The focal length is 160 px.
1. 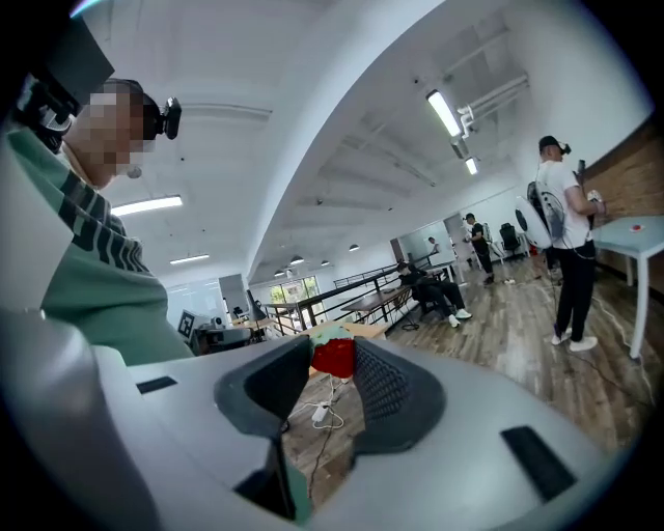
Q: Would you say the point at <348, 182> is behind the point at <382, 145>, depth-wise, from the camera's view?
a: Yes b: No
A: a
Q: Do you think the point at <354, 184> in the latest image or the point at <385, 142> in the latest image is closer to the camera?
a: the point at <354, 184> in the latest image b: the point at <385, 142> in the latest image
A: b
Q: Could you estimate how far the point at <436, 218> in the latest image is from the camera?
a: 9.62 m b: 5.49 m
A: b
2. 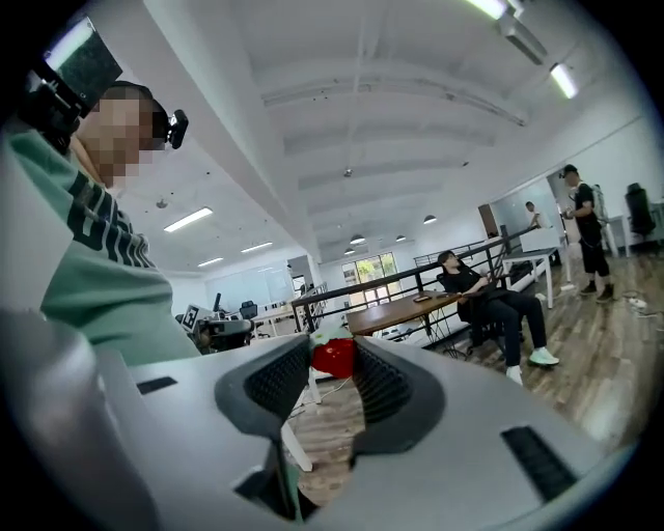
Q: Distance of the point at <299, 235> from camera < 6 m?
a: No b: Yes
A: b
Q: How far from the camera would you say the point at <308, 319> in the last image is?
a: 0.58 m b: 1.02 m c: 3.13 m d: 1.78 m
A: d
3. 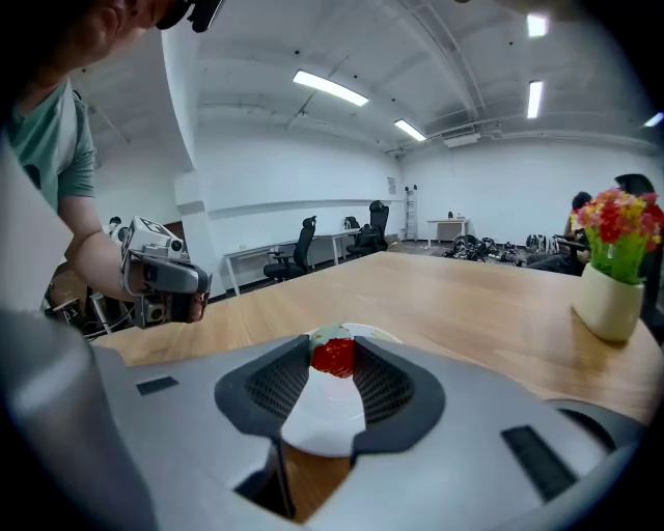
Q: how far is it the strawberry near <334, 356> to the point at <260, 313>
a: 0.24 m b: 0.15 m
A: a
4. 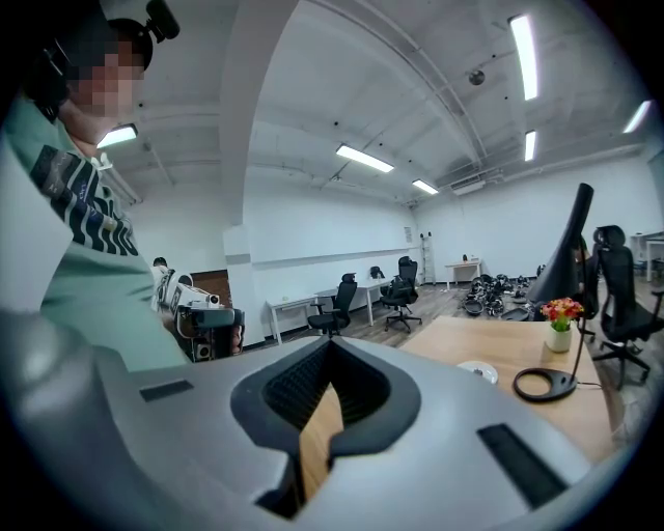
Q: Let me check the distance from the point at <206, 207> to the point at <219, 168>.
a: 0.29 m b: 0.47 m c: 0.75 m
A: c
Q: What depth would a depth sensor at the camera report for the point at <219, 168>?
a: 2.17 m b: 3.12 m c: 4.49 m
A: a
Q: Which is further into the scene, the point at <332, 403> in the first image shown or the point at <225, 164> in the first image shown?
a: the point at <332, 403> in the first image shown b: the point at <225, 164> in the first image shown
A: b
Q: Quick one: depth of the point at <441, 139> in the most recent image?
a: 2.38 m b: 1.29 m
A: a
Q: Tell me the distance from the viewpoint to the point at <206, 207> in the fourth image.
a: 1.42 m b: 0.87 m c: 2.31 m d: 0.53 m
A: c
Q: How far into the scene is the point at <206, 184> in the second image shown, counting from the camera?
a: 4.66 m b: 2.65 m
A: b
